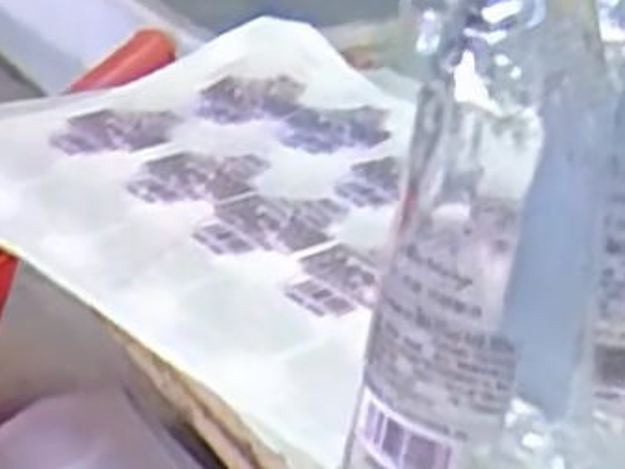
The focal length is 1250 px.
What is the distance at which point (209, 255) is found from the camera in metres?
0.52

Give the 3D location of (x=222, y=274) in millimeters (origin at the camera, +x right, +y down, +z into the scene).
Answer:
(-37, 16, 509)

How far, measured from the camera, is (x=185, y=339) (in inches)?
18.45

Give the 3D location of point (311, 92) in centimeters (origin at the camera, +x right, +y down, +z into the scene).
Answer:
(-0.1, -8.1, 71.2)

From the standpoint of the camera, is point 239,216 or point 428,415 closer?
point 428,415

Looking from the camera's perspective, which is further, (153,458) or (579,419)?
(153,458)

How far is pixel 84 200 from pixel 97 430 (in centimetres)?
10.7

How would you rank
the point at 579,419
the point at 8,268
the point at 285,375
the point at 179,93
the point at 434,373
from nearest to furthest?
the point at 434,373 < the point at 579,419 < the point at 285,375 < the point at 8,268 < the point at 179,93

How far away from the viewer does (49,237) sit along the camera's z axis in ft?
1.74

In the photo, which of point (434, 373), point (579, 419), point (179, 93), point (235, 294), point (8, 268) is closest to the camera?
point (434, 373)

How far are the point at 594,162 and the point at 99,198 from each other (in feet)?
0.94

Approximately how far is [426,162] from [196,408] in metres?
0.17

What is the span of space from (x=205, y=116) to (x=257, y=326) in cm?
23.0

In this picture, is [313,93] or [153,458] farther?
[313,93]

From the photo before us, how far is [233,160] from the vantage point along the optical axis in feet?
2.02

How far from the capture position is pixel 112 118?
26.06 inches

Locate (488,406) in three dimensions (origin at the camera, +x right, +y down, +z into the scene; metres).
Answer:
(0.043, 0.042, 0.308)

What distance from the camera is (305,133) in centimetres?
66.2

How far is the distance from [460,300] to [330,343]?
166mm

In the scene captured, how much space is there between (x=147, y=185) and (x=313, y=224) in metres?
0.08

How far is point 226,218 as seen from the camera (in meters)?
0.56

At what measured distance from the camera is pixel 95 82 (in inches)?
29.19

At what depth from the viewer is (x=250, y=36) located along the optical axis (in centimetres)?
75.5
